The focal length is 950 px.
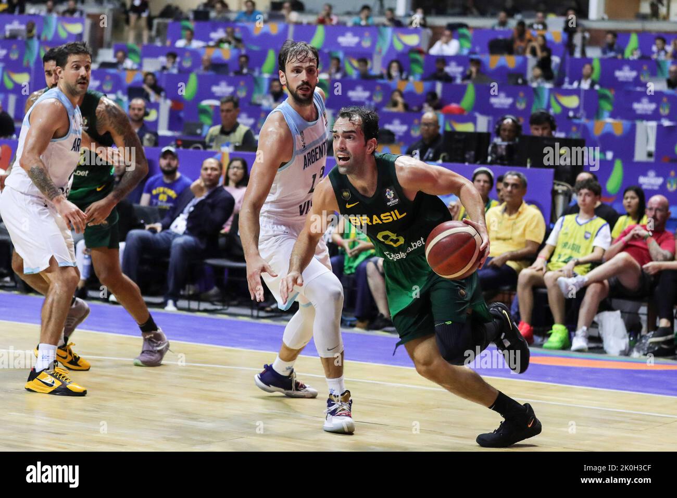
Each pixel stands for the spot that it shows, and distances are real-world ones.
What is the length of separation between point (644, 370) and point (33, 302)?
6.10 meters

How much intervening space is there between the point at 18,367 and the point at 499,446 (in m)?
3.45

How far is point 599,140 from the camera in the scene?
1288cm

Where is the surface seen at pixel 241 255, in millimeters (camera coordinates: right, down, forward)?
(-1011, 68, 9984)

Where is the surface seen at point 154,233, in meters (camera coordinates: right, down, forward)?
(-1.96, -0.17, 10.16)

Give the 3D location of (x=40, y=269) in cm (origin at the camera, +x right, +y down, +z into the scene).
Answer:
(-179, 12, 574)

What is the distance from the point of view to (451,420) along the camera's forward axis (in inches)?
206

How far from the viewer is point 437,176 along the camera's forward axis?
4543 mm

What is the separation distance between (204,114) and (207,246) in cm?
602

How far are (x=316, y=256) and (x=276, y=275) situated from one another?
0.54 meters

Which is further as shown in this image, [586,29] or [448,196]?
[586,29]

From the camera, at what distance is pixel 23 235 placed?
5.79 metres

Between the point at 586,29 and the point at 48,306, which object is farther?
the point at 586,29

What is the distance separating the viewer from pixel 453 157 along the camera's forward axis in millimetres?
9961

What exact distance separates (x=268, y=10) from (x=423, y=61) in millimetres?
6662

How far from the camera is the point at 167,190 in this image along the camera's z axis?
423 inches

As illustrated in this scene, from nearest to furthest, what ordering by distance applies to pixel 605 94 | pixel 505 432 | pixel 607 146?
pixel 505 432
pixel 607 146
pixel 605 94

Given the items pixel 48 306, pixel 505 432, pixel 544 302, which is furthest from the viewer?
pixel 544 302

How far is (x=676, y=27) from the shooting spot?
19.3 m

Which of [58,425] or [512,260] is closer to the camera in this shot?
[58,425]

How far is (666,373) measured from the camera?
24.0 feet

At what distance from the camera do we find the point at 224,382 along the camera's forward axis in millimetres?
6230

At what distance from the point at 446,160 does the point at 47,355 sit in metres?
5.40
